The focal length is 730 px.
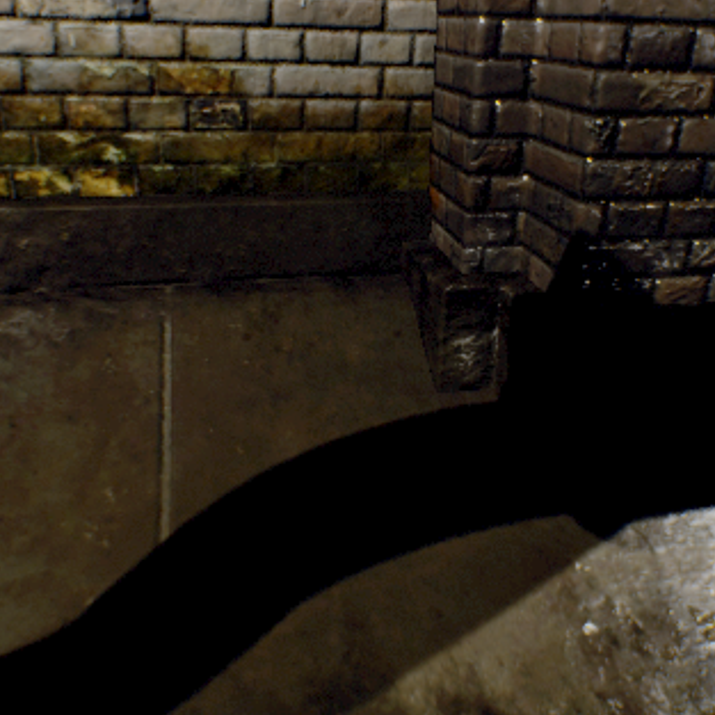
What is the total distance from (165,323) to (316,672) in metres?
0.98

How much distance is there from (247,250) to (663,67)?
118 centimetres

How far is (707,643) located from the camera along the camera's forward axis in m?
1.38

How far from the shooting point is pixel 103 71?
1900 millimetres

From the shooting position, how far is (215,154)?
2044 mm

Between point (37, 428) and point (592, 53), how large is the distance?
1.48 metres

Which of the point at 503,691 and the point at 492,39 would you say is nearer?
the point at 503,691

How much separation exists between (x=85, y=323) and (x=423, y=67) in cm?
116

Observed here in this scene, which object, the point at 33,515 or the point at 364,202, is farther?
the point at 364,202

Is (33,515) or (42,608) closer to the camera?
(42,608)

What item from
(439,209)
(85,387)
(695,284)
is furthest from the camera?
(439,209)

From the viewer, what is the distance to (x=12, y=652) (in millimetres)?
1365

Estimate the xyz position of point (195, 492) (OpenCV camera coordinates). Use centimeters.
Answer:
(-35, 28, 167)

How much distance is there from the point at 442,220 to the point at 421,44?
20.1 inches

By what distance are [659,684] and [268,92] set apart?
65.7 inches

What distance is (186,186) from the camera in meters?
2.07

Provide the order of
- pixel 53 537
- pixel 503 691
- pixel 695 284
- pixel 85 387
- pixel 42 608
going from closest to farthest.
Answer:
pixel 503 691, pixel 42 608, pixel 53 537, pixel 695 284, pixel 85 387

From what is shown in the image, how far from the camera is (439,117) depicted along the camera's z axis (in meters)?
1.97

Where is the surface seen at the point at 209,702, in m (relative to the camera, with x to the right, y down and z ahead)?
(-0.24, 0.56, 1.29)

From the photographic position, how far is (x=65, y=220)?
1949 millimetres

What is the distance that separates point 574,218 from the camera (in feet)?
5.20

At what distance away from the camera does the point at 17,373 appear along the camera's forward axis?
182 cm

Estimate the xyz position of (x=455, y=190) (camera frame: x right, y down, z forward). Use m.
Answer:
(0.26, -0.45, 1.89)
